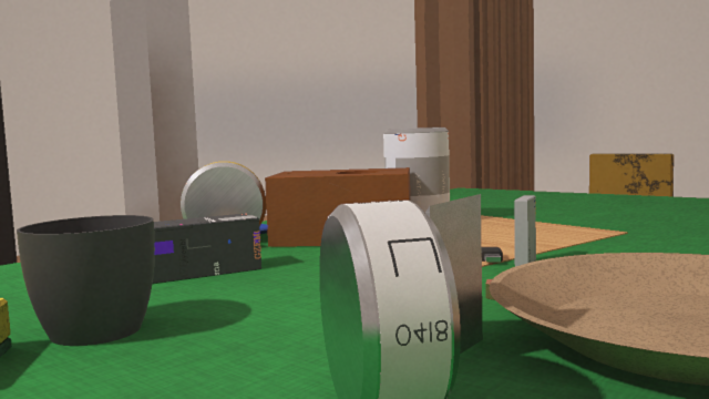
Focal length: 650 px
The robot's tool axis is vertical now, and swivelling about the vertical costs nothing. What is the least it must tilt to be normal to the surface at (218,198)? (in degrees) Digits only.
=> 90
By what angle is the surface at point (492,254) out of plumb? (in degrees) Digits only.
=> 81
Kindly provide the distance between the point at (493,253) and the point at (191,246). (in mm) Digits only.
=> 244
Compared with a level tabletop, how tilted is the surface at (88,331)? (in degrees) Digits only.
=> 69
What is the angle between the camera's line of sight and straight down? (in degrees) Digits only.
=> 84
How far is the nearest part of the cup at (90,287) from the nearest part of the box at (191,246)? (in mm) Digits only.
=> 80
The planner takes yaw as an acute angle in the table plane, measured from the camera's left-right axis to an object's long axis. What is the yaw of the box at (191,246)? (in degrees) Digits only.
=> 27
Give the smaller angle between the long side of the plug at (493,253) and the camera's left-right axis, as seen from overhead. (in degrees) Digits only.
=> 84
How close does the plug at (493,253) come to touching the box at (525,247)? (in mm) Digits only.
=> 12
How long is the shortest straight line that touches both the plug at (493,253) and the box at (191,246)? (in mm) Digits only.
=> 181
